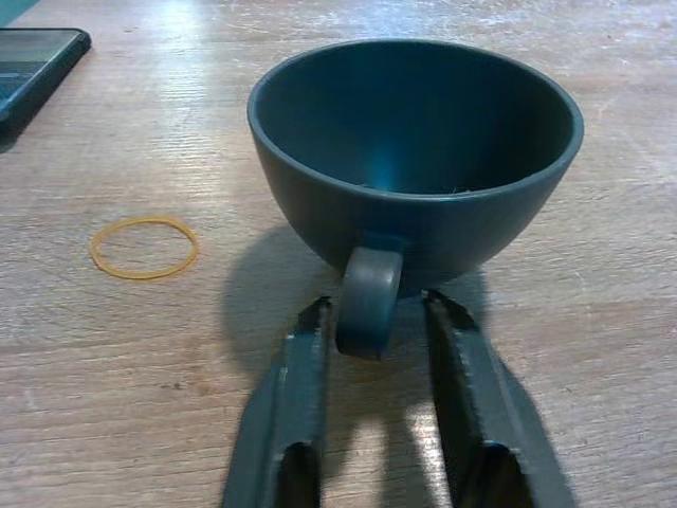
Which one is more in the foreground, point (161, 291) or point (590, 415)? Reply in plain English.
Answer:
Point (590, 415) is closer.
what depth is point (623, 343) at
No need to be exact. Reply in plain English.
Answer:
14 centimetres or so.
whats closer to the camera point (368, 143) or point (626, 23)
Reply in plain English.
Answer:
I'd say point (368, 143).
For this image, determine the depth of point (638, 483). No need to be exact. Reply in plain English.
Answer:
Estimated at 11 centimetres.
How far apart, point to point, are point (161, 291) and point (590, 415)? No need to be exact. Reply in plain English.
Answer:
About 14 centimetres, straight-line.
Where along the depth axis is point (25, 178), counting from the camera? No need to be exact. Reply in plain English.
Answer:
Roughly 20 centimetres.
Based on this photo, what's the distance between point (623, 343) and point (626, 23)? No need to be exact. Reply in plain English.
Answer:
roughly 34 centimetres
